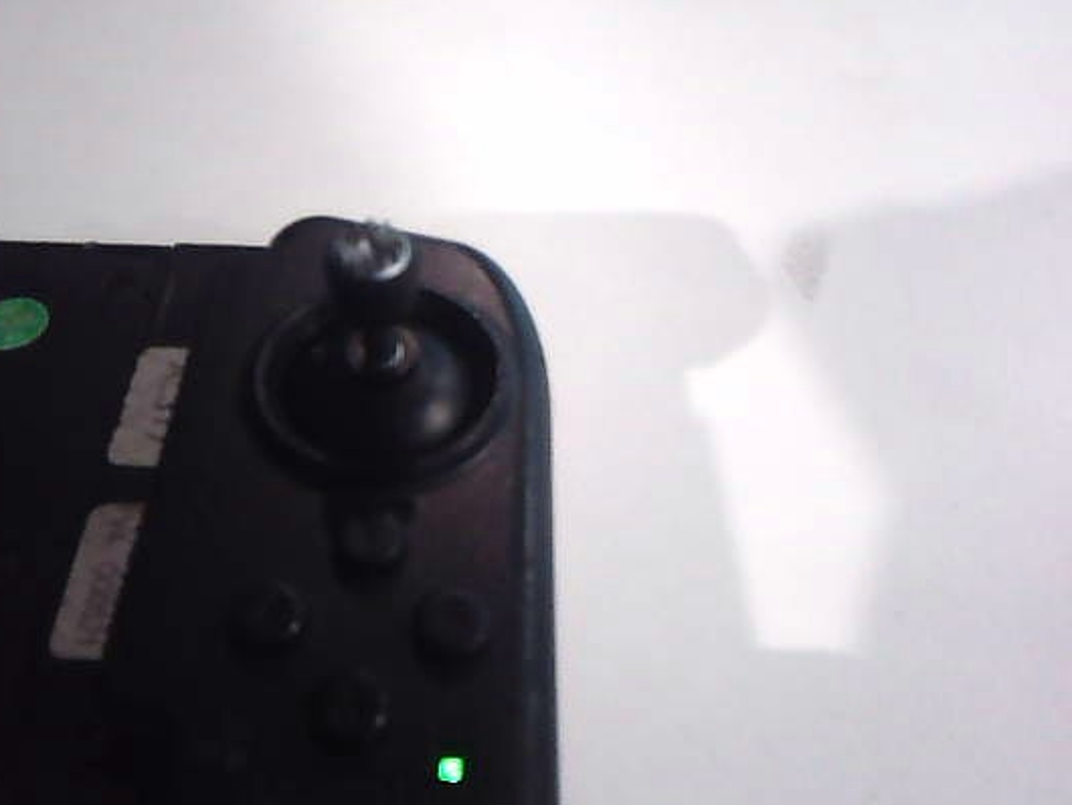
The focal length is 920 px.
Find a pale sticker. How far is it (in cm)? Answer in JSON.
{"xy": [98, 571], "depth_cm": 10.4}
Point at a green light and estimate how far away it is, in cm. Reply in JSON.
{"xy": [450, 767], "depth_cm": 8.2}
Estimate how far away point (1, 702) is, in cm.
9.7
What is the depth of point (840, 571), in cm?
13.5
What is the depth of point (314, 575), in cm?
9.2
